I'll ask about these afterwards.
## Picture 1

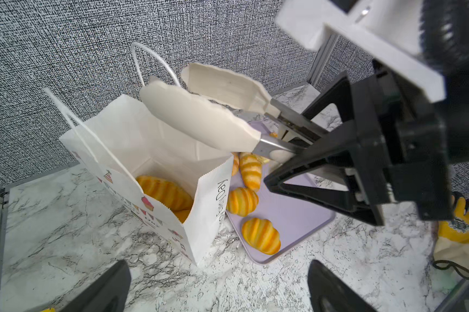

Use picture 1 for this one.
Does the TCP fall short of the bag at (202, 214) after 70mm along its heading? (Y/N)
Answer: Y.
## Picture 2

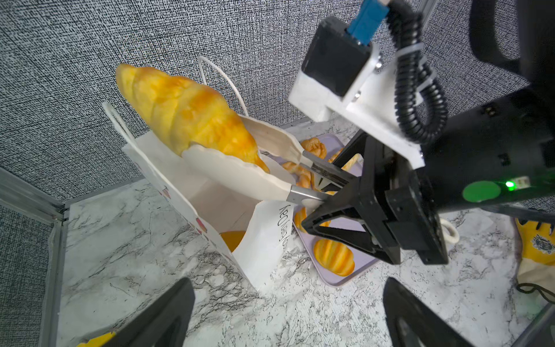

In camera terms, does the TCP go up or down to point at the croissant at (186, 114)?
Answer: Up.
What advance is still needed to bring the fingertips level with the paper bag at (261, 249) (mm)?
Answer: 139mm.
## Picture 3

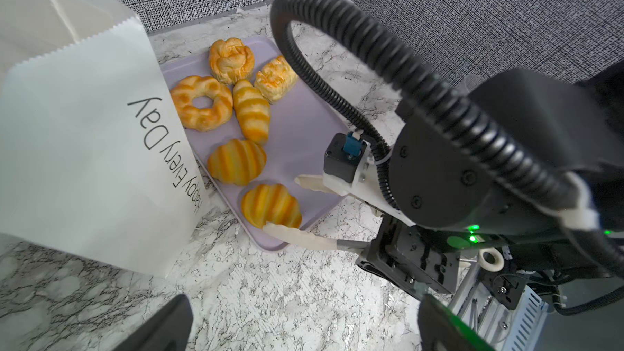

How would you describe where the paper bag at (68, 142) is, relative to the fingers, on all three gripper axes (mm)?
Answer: 113mm to the left; 50mm up; 47mm forward.
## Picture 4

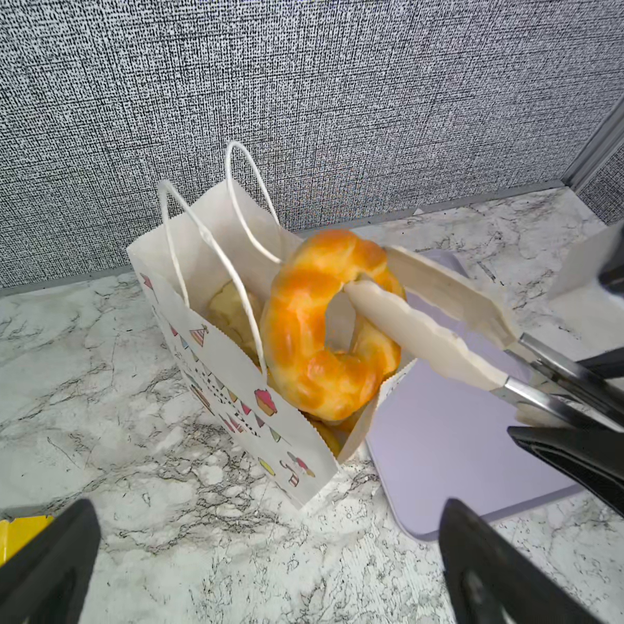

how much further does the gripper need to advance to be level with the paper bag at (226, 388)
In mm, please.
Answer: 173mm.
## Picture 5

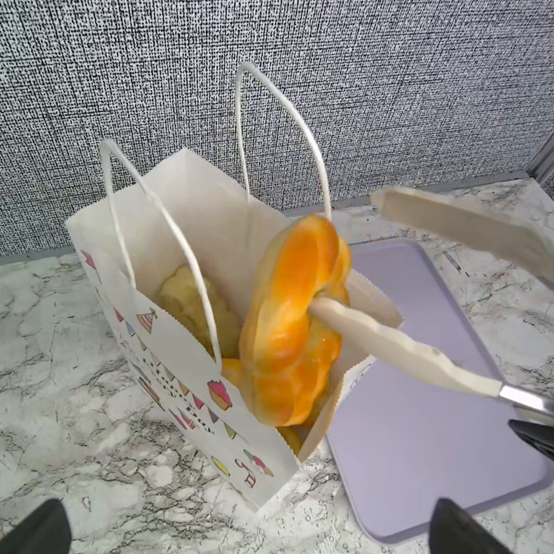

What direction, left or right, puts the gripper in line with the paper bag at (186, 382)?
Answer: Left.
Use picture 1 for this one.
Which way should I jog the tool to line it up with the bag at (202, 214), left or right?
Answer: Left.
